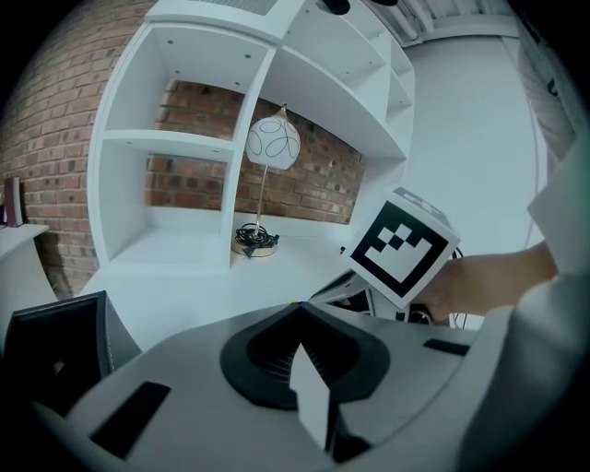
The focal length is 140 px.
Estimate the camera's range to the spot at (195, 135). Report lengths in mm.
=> About 171 mm.
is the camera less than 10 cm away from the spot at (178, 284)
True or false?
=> False.
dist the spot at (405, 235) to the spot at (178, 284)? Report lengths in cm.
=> About 31.9 cm.
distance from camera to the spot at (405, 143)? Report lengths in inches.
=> About 19.8 in.
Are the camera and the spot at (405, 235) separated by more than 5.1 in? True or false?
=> False.
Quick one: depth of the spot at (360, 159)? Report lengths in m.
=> About 0.776 m.
